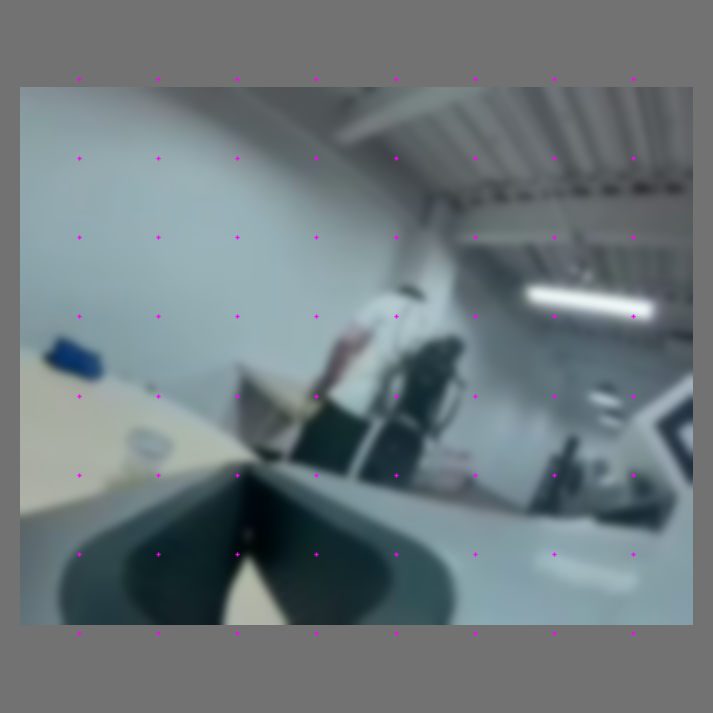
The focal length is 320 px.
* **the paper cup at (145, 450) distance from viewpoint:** 0.36 meters.
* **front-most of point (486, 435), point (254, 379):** Point (254, 379).
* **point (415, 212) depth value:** 2.74 meters.
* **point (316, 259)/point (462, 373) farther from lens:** Point (462, 373).
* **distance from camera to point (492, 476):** 5.39 meters.
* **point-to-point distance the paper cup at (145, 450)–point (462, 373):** 3.88 meters.
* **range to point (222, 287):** 1.89 meters.
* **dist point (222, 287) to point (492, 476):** 5.25 meters.
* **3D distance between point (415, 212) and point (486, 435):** 3.39 meters.
